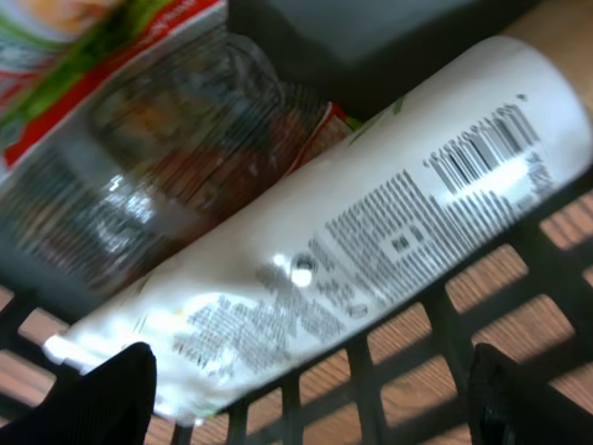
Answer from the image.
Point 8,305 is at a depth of 175 mm.
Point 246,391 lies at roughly 158 mm from the camera.
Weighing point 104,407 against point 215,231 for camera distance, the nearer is point 104,407.
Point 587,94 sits 103 mm from the camera.
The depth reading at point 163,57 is 119 mm.
